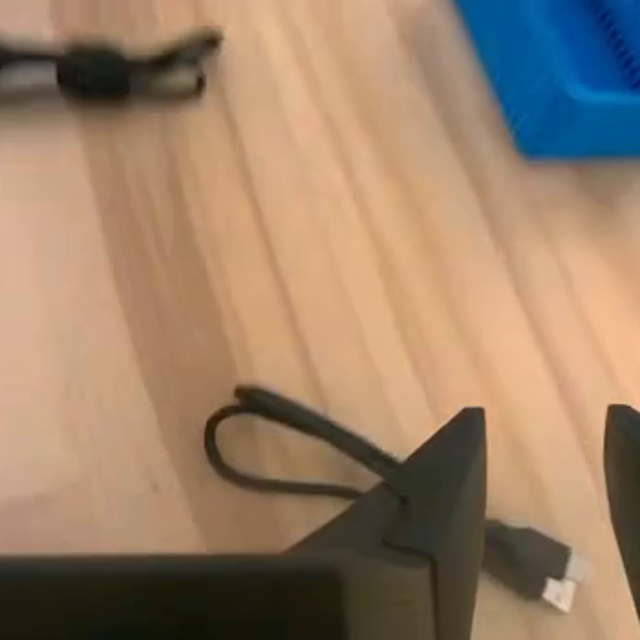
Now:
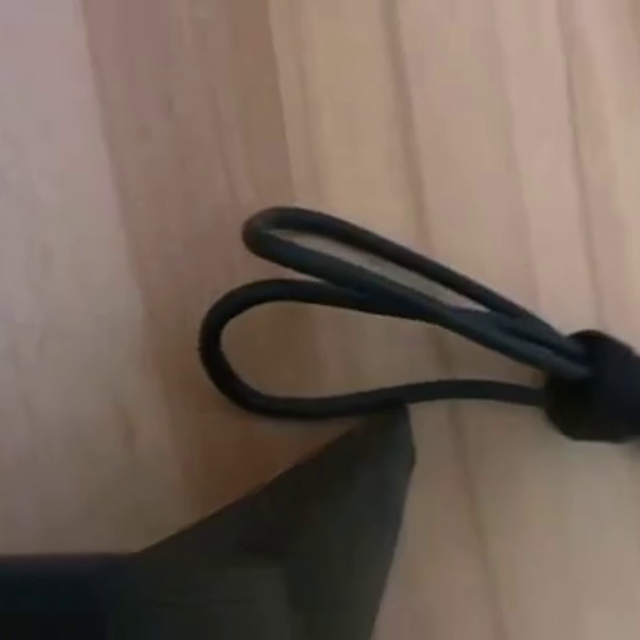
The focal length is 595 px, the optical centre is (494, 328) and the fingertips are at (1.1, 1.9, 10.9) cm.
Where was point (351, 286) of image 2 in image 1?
[286, 418]
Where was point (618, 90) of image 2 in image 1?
[415, 279]
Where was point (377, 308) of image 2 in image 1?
[299, 427]
